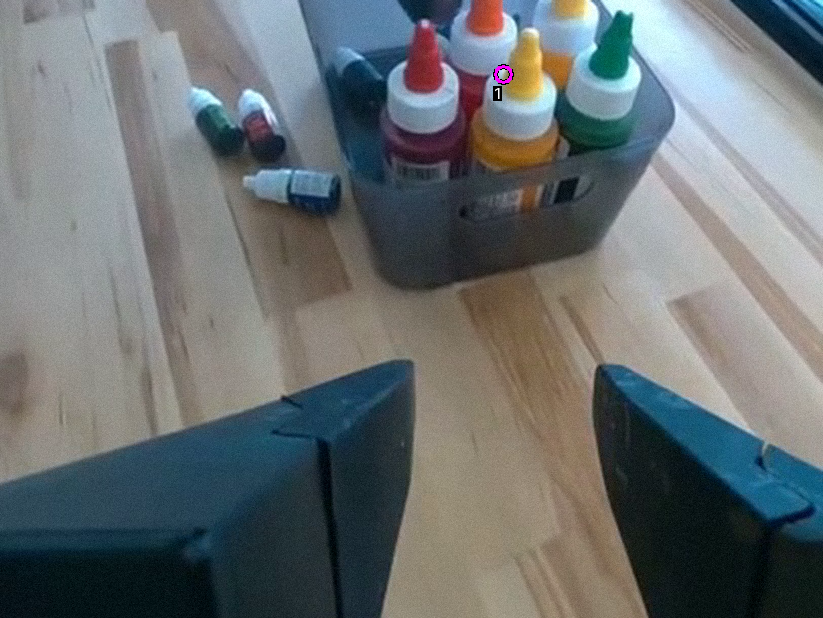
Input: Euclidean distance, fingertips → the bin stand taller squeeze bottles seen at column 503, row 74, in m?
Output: 0.15 m
